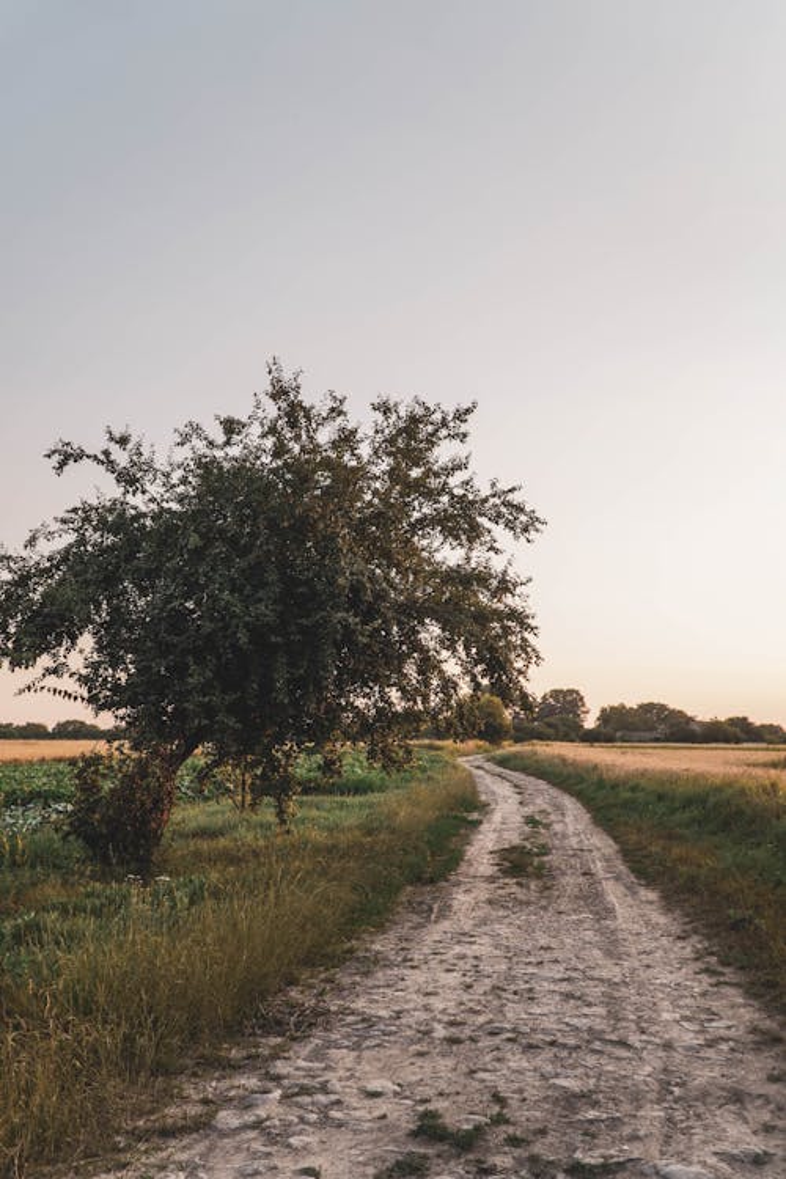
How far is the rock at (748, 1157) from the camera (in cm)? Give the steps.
Opposite edges: (713, 1153), (774, 1159)
True size ≈ 40.9 cm
Apparent size = √((774 − 713)² + (1159 − 1153)²) = 61 px
Focal length ≈ 790 px
Distance = focal length × true size ÷ apparent size = 790 × 40.9 ÷ 61 = 529.7 cm
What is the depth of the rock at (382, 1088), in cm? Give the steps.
Opposite edges: (362, 1093), (397, 1087)
True size ≈ 29.3 cm
Apparent size = √((397 − 362)² + (1093 − 1087)²) = 36 px
Distance = focal length × true size ÷ apparent size = 790 × 29.3 ÷ 36 = 643.0 cm
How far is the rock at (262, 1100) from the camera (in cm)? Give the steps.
Opposite edges: (244, 1103), (280, 1097)
True size ≈ 29.0 cm
Apparent size = √((280 − 244)² + (1103 − 1097)²) = 36 px
Distance = focal length × true size ÷ apparent size = 790 × 29.0 ÷ 36 = 636.4 cm
